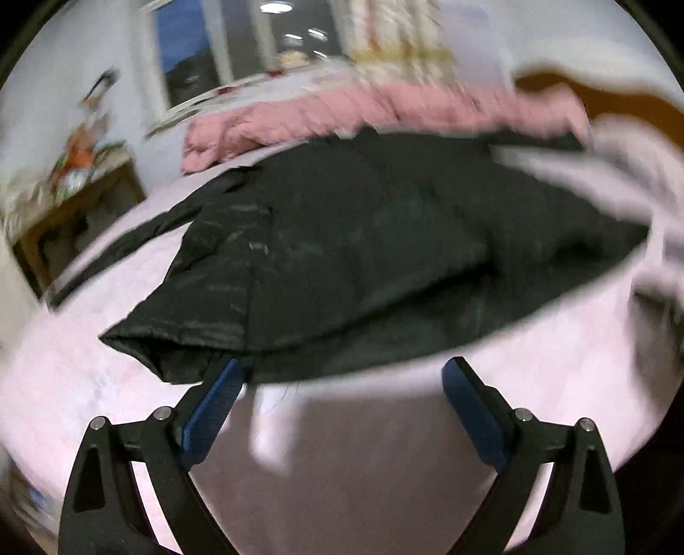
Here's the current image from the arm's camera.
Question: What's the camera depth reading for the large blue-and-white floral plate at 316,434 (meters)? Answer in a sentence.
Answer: This image doesn't seem to have a large blue-and-white floral plate in it.

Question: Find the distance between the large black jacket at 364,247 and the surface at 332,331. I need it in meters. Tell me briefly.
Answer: 0.073 m

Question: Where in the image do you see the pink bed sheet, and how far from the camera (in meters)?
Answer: 351,460, 0.092 m

